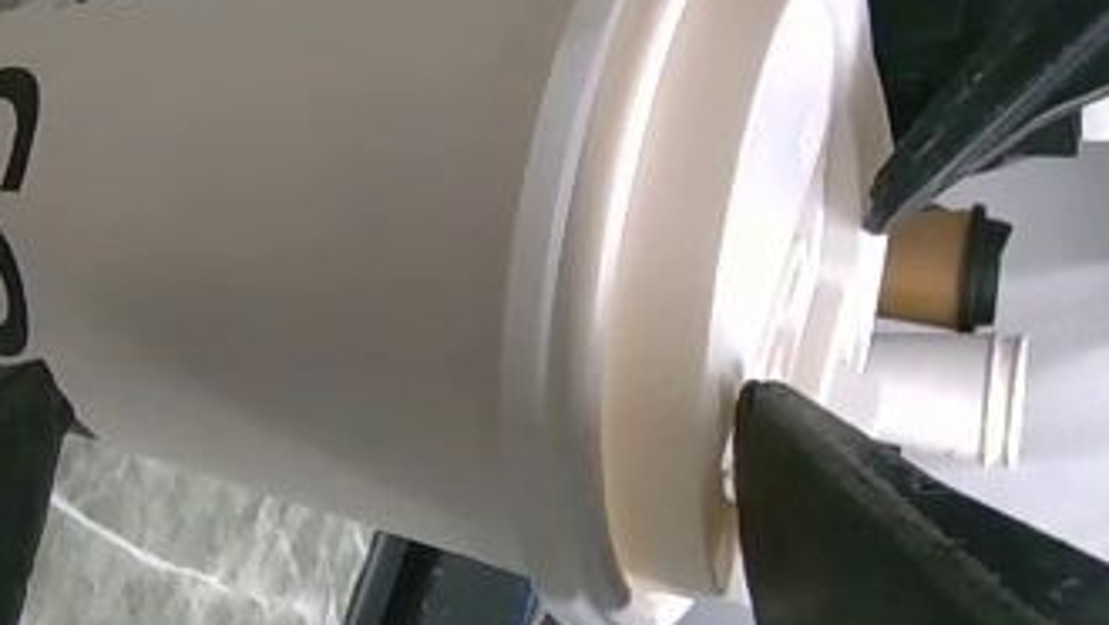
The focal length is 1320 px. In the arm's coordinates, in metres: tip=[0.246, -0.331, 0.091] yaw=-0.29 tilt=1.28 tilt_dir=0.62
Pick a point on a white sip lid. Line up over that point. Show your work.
White sip lid: pixel (693, 257)
Where the gripper would land: (156, 383)
Error right in the picture ~ -0.010 m (measured parallel to the ground, though from here the point appears right of the landing spot)
Error up in the picture ~ 0.018 m
Picture right, in the arm's axes = (cos(yaw), sin(yaw)) = (cos(-0.29), sin(-0.29)) = (0.958, -0.286)
Picture up, in the arm's axes = (-sin(yaw), cos(yaw)) = (0.286, 0.958)
Move = error right * picture right + error up * picture up = -0.010 * (0.958, -0.286) + 0.018 * (0.286, 0.958) = (-0.004, 0.020) m
New position = tip + move = (0.246, -0.331) + (-0.004, 0.020) = (0.242, -0.311) m
Distance to move = sqrt((-0.004)**2 + 0.020**2) = 0.02040 m
Lined up before the move (within 0.02 m)? 0.02040 >= 0.02, so no
